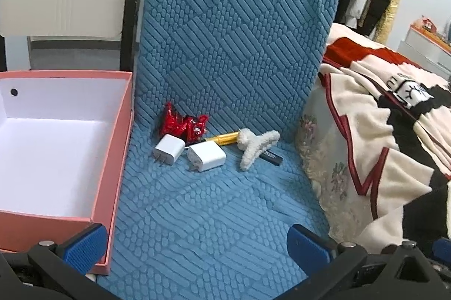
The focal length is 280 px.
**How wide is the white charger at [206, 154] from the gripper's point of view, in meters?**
My estimate is 0.064 m.

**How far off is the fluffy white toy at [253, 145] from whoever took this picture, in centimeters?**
Roughly 51.7 cm.

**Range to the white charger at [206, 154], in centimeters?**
The camera is 49.3 cm from the white charger at [206, 154].

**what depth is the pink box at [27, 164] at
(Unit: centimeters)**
I'd say 43.5 cm.

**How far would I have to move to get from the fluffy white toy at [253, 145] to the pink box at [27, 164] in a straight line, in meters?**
roughly 0.423 m

